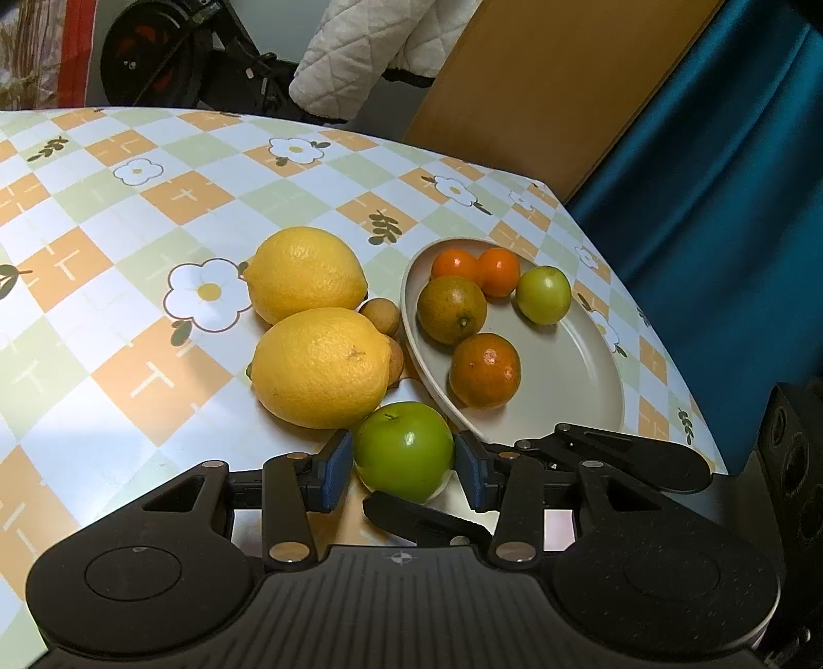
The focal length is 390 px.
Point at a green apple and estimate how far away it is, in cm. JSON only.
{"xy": [404, 444], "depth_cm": 14.2}
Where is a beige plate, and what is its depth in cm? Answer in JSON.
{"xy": [570, 382], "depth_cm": 28.3}
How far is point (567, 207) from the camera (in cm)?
63.9
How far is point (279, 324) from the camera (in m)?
0.156
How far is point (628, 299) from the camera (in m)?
0.457
